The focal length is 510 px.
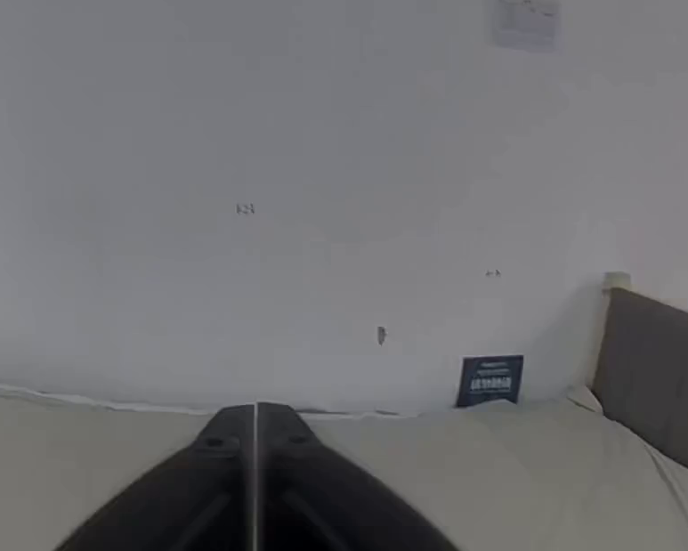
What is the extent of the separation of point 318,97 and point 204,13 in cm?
32.1

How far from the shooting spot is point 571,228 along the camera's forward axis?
125.5cm

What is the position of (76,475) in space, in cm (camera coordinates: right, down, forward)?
(-43.5, 36.3, 75.1)

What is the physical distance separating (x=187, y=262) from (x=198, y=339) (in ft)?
0.605

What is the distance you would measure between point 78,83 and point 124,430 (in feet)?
2.523

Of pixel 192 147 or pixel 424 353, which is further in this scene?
pixel 424 353

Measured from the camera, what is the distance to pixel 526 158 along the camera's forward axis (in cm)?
119.6

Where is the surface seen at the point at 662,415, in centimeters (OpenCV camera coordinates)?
(69.0, 32.1, 95.7)

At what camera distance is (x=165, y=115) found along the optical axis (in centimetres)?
101.9

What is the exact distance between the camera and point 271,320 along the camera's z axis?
1.159 metres

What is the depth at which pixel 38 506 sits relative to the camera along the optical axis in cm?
64.8

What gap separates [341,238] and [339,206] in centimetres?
7.3

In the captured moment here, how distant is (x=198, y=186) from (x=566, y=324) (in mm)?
1007

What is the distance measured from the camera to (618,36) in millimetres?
1183

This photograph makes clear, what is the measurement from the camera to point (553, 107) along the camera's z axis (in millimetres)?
1184

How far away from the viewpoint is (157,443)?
0.920 m

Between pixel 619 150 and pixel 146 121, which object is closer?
pixel 146 121

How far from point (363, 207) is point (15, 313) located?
87.6 cm

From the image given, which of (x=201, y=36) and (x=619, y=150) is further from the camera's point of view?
(x=619, y=150)

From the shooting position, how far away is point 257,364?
3.850ft

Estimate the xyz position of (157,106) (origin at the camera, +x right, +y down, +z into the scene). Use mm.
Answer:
(-404, -368, 1012)
